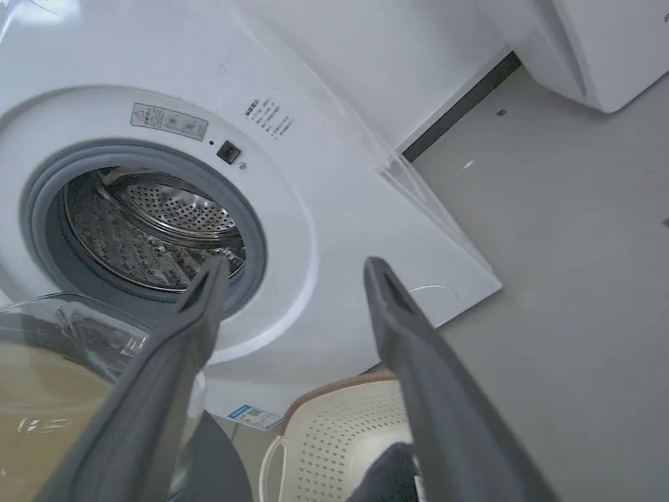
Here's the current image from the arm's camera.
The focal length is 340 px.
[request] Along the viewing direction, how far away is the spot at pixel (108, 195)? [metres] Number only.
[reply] 0.771
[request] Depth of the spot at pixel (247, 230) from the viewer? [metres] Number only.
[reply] 0.458
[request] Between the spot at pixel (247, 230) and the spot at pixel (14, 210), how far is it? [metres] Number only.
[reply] 0.315
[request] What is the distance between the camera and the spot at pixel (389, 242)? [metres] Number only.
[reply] 0.484
